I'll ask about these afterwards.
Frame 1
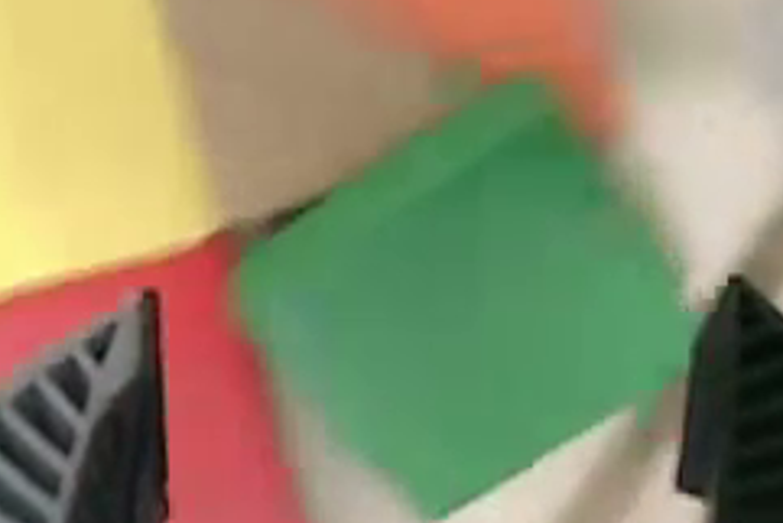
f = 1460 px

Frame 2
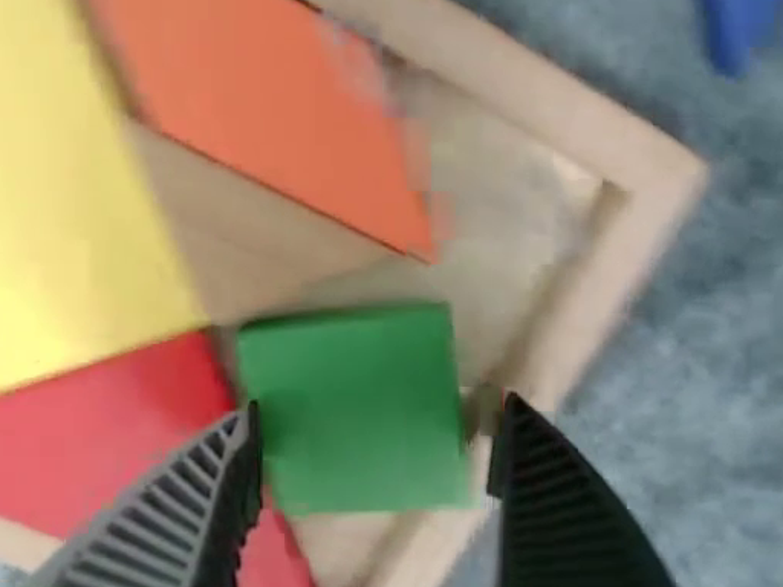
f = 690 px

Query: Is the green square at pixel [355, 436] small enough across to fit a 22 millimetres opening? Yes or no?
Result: No.
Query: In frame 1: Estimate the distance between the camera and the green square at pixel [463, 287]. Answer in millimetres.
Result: 143 millimetres.
